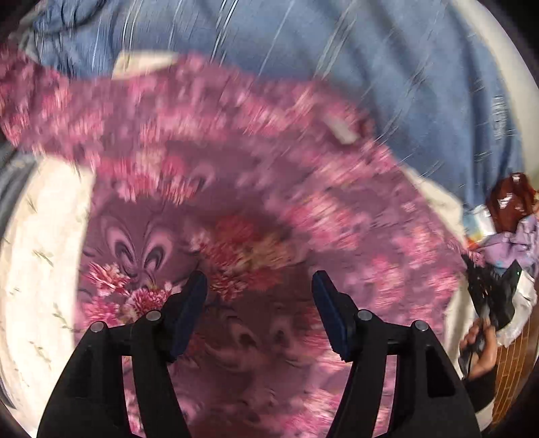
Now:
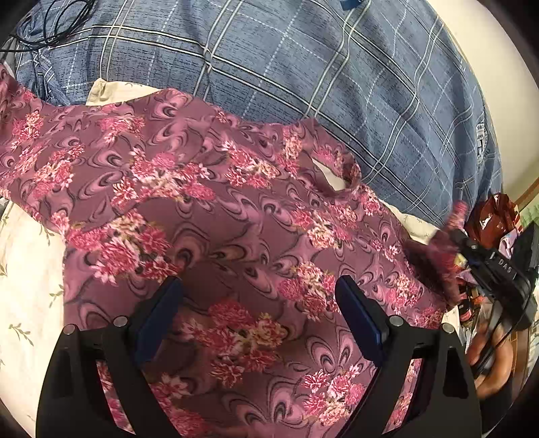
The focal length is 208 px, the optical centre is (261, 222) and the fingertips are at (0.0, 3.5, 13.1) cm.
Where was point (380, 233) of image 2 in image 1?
[393, 189]
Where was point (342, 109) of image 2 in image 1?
[351, 70]
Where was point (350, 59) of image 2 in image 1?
[355, 25]
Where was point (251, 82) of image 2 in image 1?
[262, 48]
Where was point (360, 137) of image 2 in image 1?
[370, 97]
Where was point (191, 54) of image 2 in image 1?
[206, 28]
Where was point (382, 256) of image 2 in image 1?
[398, 207]
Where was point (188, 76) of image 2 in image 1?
[205, 45]
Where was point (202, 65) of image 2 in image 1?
[217, 36]
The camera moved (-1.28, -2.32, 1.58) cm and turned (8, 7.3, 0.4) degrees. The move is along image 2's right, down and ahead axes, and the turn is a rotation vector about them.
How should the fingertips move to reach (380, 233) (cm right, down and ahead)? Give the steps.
In image 1: (393, 189)
Lens distortion: too large to triangulate
Depth: about 23.9 cm
Right of the camera: about 15.4 cm
Down from the camera: about 1.5 cm
From the fingertips = (right, down, depth) - fingertips = (15.4, 1.5, 23.9) - (0.0, 3.5, 13.1) = (15.4, -2.0, 10.8) cm
Would the fingertips close on that exact spot? no
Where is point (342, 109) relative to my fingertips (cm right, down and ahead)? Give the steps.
In image 1: (351, 70)
Lens distortion: too large to triangulate
Depth: about 20.4 cm
Right of the camera: about 9.5 cm
Down from the camera: about -13.1 cm
From the fingertips = (right, down, depth) - fingertips = (9.5, -13.1, 20.4) - (0.0, 3.5, 13.1) = (9.5, -16.6, 7.3) cm
Would the fingertips close on that exact spot? no
